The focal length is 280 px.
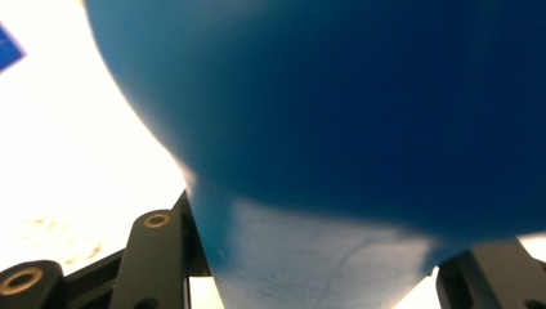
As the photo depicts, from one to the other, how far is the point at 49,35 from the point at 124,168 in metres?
0.273

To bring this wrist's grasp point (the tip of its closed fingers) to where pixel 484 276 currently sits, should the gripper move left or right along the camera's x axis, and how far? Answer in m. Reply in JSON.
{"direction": "right", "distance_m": 0.035}

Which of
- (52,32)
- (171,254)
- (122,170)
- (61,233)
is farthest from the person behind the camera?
(52,32)

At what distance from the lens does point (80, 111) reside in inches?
11.00

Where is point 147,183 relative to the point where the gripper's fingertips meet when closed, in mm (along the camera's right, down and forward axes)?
(-111, 17, 115)

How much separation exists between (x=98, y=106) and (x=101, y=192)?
109 millimetres

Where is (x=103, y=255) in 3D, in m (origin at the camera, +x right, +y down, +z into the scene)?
(-0.117, 0.070, 0.192)

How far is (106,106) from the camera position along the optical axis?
0.284 m

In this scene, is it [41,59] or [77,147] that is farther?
[41,59]

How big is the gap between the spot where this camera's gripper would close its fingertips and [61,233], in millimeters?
193

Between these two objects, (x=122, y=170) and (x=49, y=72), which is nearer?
(x=122, y=170)

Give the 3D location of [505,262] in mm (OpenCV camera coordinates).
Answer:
(51, 24, 61)

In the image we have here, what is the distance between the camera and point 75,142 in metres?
0.255

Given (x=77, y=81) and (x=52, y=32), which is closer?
(x=77, y=81)

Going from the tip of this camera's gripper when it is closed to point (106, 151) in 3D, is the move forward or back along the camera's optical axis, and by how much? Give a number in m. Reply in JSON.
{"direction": "forward", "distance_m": 0.136}

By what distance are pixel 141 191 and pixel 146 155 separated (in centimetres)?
3.7

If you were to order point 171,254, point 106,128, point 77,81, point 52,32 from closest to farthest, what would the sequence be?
point 171,254, point 106,128, point 77,81, point 52,32

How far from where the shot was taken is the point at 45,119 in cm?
27.4

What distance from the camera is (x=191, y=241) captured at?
8.0 centimetres

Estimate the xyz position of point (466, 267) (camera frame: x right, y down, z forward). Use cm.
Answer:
(4.4, 2.6, 6.3)

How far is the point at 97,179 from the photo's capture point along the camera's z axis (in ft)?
0.755

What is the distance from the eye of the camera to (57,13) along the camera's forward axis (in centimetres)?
40.3

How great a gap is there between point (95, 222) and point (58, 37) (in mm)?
296

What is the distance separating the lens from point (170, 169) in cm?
23.6

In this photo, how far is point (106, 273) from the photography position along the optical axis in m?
0.070

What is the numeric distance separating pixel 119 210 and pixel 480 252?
224 mm

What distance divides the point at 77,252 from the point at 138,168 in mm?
75
